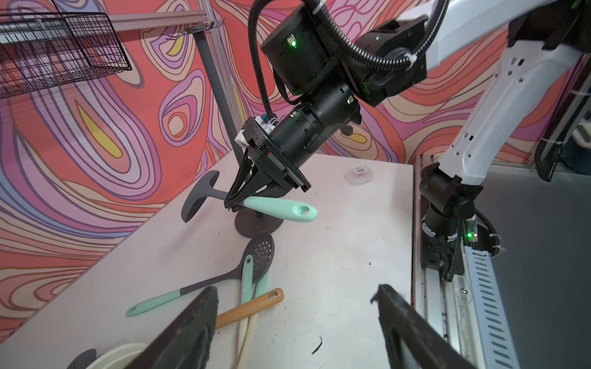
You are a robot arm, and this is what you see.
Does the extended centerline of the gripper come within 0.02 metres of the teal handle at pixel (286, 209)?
No
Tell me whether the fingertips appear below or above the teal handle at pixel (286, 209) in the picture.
Below
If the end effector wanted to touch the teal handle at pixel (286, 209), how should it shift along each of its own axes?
0.010 metres left, 0.030 metres down, 0.112 metres forward
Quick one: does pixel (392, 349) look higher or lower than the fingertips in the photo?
Lower
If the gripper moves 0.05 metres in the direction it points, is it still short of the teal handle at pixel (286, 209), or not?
Yes
